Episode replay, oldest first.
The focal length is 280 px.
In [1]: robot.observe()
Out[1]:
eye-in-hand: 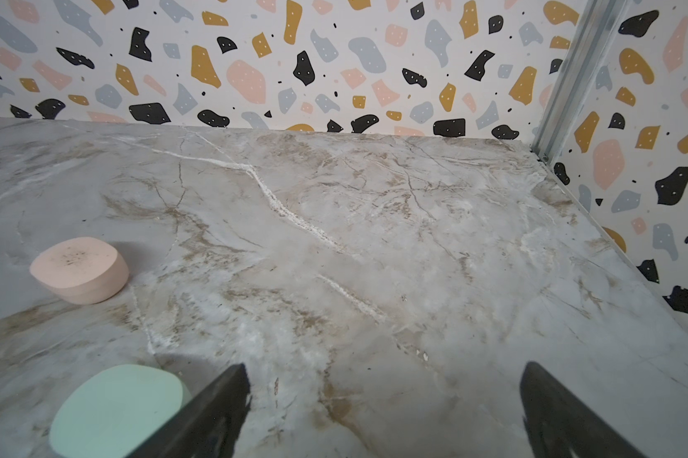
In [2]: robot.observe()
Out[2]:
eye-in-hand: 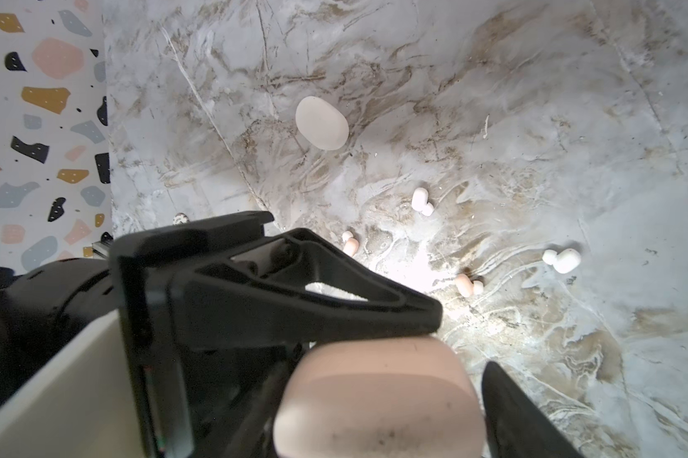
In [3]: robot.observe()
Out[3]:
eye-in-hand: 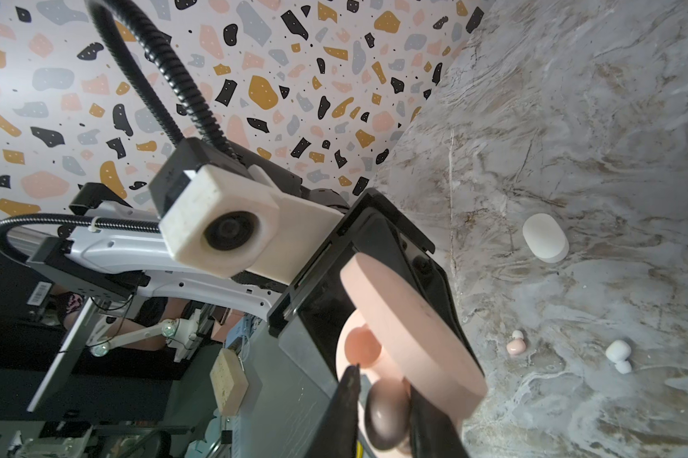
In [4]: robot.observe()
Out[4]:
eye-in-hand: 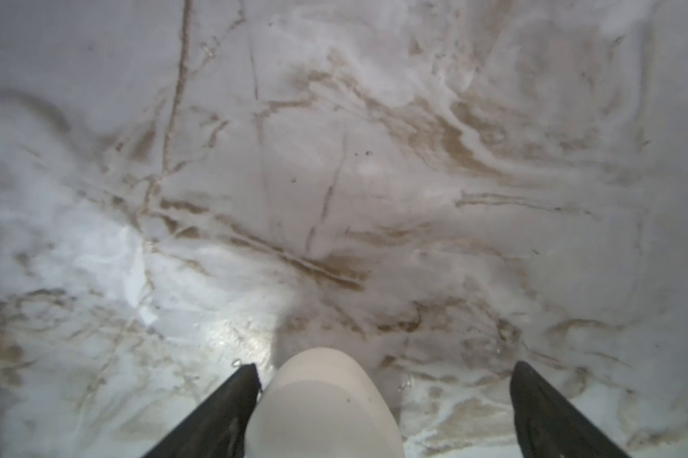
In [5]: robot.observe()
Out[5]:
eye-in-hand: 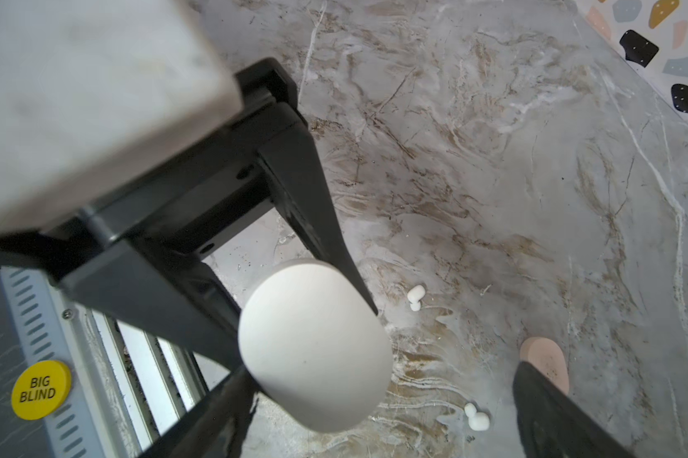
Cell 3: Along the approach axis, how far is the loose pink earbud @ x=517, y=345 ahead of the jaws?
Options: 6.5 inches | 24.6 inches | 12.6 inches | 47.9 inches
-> 6.5 inches
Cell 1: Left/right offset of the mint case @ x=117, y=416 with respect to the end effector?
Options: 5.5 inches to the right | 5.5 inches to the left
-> 5.5 inches to the left
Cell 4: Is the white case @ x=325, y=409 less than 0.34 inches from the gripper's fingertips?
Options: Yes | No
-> No
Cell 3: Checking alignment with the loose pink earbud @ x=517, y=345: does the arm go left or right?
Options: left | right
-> right
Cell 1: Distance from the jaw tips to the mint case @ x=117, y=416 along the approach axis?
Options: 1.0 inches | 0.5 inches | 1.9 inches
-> 1.0 inches
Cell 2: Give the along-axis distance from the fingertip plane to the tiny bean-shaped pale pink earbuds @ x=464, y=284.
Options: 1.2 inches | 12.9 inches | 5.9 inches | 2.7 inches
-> 5.9 inches
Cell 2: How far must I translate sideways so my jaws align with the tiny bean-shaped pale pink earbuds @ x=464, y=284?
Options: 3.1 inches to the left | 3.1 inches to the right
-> 3.1 inches to the right
